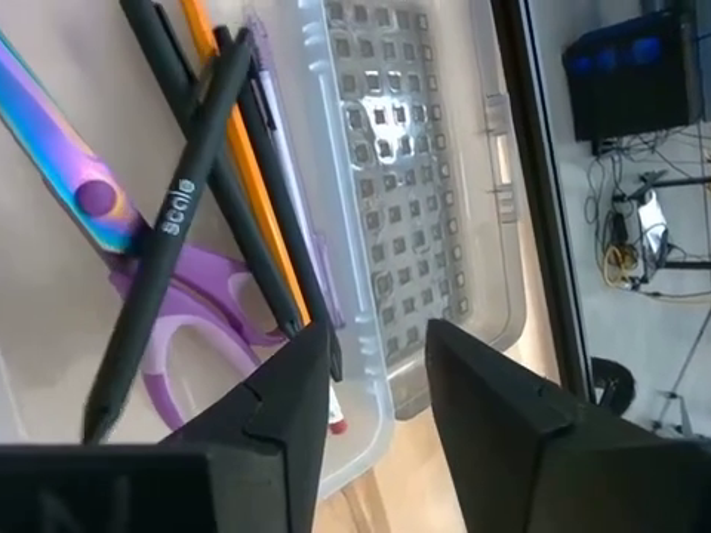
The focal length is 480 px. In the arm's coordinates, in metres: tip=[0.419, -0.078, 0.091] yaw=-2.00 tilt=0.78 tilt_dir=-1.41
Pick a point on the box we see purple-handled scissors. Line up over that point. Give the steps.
Box we see purple-handled scissors: at (194, 308)
Spot straight below the gripper: (229, 325)
Offset right in the image ≈ -0.015 m
Offset up in the image ≈ 0.006 m
Image right, in the arm's axes = (cos(yaw), sin(yaw)) = (cos(-2.00), sin(-2.00)) = (-0.416, -0.909)
Image up, in the arm's axes = (-sin(yaw), cos(yaw)) = (0.909, -0.416)
Move = offset right × image right + offset up × image up = -0.015 × (-0.416, -0.909) + 0.006 × (0.909, -0.416) = (0.012, 0.011) m
Goal = tip + move = (0.419, -0.078) + (0.012, 0.011) = (0.431, -0.067) m
Length of the move = √(0.012² + 0.011²) = 0.016 m
Already lined up (within 0.02 m)? 0.016 < 0.02, so yes
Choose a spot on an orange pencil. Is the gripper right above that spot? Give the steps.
Orange pencil: at (242, 163)
Spot straight below the gripper: (229, 325)
Offset right in the image ≈ 0.005 m
Offset up in the image ≈ 0.059 m
Image right, in the arm's axes = (cos(yaw), sin(yaw)) = (cos(-2.00), sin(-2.00)) = (-0.416, -0.909)
Image up, in the arm's axes = (-sin(yaw), cos(yaw)) = (0.909, -0.416)
Move = offset right × image right + offset up × image up = 0.005 × (-0.416, -0.909) + 0.059 × (0.909, -0.416) = (0.052, -0.029) m
Goal = tip + move = (0.419, -0.078) + (0.052, -0.029) = (0.471, -0.107) m
Length of the move = √(0.052² + (-0.029)²) = 0.060 m
Lined up (within 0.02 m)? 0.060 ≥ 0.02, so no
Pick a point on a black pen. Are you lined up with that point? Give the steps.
Black pen: at (175, 222)
Spot straight below the gripper: (229, 325)
Offset right in the image ≈ -0.026 m
Offset up in the image ≈ 0.033 m
Image right, in the arm's axes = (cos(yaw), sin(yaw)) = (cos(-2.00), sin(-2.00)) = (-0.416, -0.909)
Image up, in the arm's axes = (-sin(yaw), cos(yaw)) = (0.909, -0.416)
Move = offset right × image right + offset up × image up = -0.026 × (-0.416, -0.909) + 0.033 × (0.909, -0.416) = (0.041, 0.010) m
Goal = tip + move = (0.419, -0.078) + (0.041, 0.010) = (0.460, -0.068) m
Length of the move = √(0.041² + 0.010²) = 0.042 m
Lined up (within 0.02 m)? 0.042 ≥ 0.02, so no
